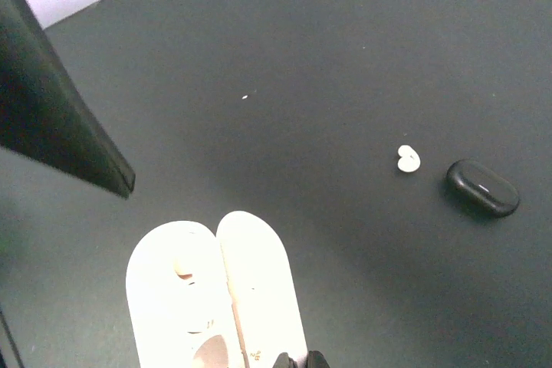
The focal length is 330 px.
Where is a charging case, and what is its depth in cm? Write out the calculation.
Pixel: (211, 294)
Opposite edges: (130, 311), (292, 285)
Span in the image = sqrt((292 - 130)**2 + (311 - 285)**2) = 164 px
Real span ~ 5.2 cm
Depth = focal length * real span / span in the image = 330 * 5.2 / 164 = 10.5 cm
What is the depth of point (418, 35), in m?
0.412
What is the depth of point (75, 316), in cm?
29.2
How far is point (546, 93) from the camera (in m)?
0.368
